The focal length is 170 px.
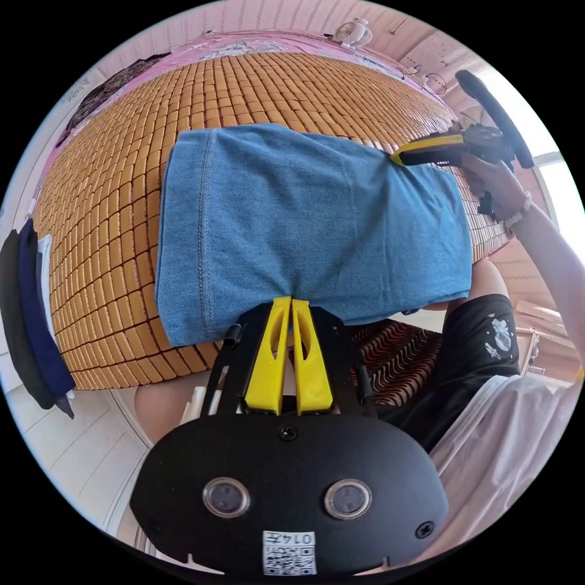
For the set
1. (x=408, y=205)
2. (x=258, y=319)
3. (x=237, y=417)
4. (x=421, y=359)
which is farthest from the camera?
(x=421, y=359)

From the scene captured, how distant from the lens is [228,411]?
5.5 centimetres

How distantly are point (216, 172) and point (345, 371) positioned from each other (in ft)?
0.61

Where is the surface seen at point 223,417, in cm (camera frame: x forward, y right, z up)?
(4.8, -2.4, -4.1)

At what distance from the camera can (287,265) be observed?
15.8 centimetres

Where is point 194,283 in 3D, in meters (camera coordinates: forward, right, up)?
(0.122, -0.079, 0.012)

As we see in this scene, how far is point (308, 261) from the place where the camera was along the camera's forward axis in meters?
0.17

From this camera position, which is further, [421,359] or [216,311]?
[421,359]

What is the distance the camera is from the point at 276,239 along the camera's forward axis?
152 millimetres

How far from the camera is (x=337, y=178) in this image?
6.57 inches

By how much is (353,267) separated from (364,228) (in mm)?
50

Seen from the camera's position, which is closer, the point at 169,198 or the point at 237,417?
the point at 237,417

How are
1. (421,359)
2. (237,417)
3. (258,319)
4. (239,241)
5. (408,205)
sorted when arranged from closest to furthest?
1. (237,417)
2. (258,319)
3. (239,241)
4. (408,205)
5. (421,359)

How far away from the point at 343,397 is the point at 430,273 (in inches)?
9.49

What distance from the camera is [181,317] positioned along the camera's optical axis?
0.12 metres

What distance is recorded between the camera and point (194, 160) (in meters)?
0.12

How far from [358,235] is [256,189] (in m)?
0.12

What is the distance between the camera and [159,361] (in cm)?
15.9

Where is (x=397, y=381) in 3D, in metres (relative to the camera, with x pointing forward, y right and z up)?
(0.266, 0.192, -0.155)

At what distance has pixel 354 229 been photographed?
176 millimetres

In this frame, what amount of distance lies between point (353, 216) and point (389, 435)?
196 mm

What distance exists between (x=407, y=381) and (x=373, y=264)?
23.2 centimetres

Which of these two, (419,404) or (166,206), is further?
(419,404)
